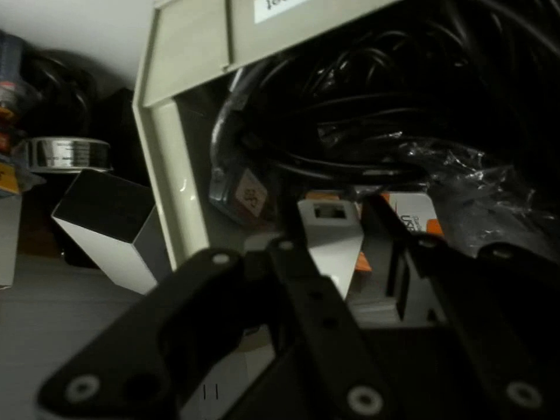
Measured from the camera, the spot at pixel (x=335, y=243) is 16 cm away.
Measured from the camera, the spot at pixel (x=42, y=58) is 28 cm away.
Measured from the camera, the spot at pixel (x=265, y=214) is 24 cm away.
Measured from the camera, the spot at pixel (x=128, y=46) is 30 cm away.
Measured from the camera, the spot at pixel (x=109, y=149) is 34 cm away.
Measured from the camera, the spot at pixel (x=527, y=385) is 7 cm away.
